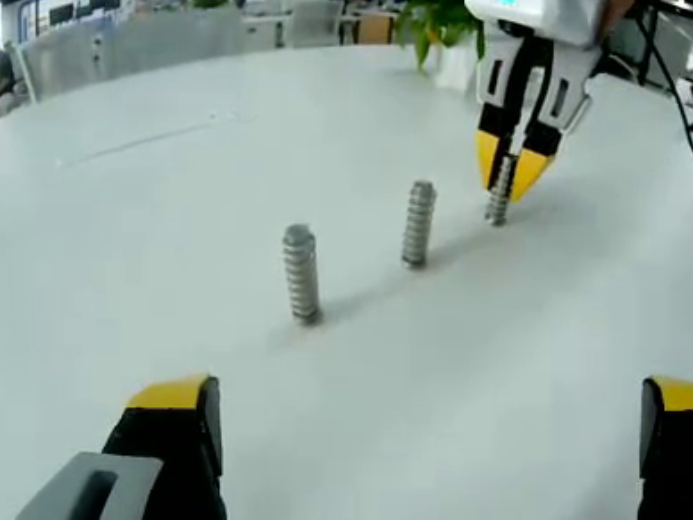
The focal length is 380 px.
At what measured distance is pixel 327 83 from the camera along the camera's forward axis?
0.65 m

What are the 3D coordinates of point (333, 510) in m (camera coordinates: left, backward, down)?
(0.011, -0.128, 0.100)

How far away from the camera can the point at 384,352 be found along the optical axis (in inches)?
7.53

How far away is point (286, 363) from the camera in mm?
186

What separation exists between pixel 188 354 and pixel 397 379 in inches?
4.34

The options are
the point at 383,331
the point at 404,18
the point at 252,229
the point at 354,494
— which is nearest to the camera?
the point at 354,494

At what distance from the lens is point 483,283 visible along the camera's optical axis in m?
0.23

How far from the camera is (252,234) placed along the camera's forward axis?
0.893ft

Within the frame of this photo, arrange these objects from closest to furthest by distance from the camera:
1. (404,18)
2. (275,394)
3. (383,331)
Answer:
(275,394)
(383,331)
(404,18)

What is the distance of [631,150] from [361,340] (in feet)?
1.78

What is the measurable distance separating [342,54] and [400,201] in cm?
83.2

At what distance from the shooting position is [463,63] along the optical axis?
604mm

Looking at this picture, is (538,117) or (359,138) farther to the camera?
(359,138)

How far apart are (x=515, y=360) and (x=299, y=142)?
32.9 centimetres

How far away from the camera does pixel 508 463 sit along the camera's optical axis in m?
0.14

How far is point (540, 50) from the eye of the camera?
0.21 meters

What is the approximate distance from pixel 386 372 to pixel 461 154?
0.29 m

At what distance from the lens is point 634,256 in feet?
0.81

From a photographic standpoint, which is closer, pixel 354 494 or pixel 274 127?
pixel 354 494

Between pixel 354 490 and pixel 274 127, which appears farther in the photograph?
pixel 274 127

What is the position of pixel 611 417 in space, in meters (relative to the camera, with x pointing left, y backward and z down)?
(-0.128, -0.145, 0.085)

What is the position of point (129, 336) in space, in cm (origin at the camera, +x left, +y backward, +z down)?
(12.9, -19.4, 4.7)

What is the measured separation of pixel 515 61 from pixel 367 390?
0.745 feet
